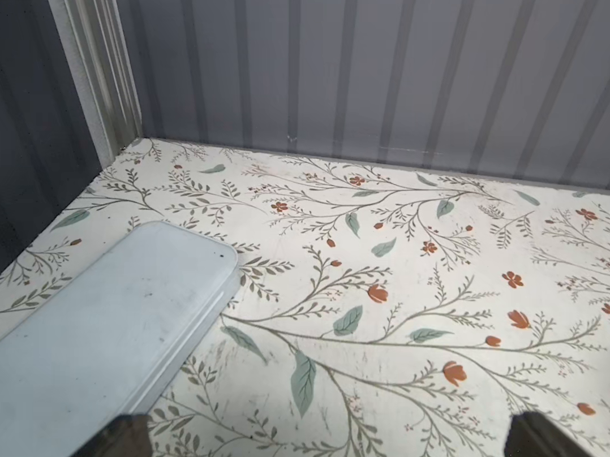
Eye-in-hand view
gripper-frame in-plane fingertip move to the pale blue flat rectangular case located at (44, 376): left: 14.3 centimetres / down: 6.9 centimetres
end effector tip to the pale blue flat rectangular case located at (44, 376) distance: 17.7 centimetres
